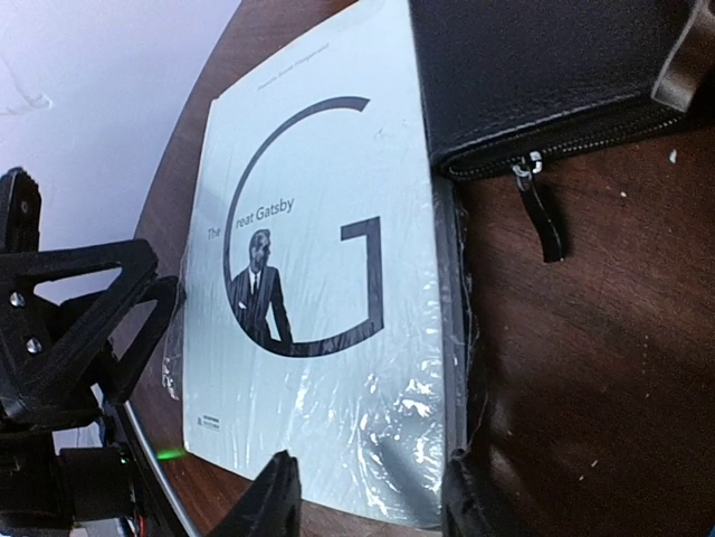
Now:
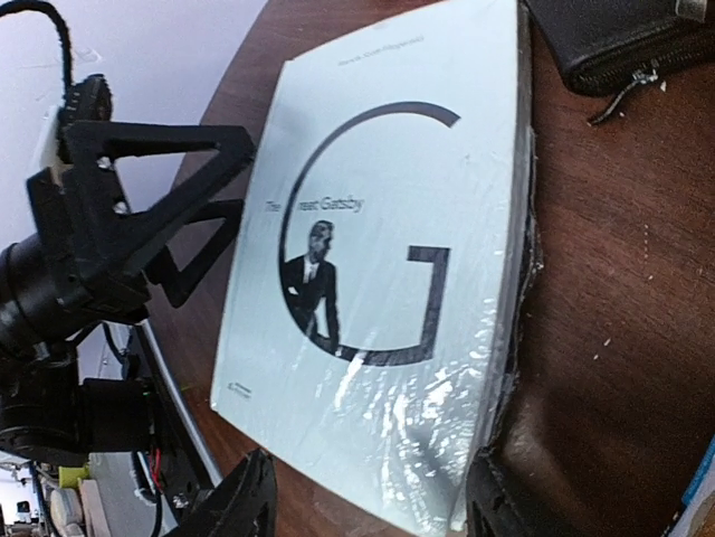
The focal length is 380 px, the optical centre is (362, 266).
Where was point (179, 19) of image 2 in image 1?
[130, 58]
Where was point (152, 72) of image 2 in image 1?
[105, 116]
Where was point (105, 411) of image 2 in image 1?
[85, 479]
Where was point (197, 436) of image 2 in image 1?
[178, 502]
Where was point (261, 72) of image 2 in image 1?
hidden
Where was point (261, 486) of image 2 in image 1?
on the gripper
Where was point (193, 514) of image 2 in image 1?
on the gripper
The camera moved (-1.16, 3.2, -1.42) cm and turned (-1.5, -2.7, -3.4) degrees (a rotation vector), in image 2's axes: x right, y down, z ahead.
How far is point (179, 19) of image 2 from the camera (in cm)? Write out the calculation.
In image 1: (130, 58)
Lens distortion: too large to triangulate
Depth by eye ≈ 30.5 cm
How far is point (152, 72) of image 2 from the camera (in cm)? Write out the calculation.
In image 1: (105, 116)
Lens distortion: too large to triangulate
Depth by eye ≈ 31.4 cm
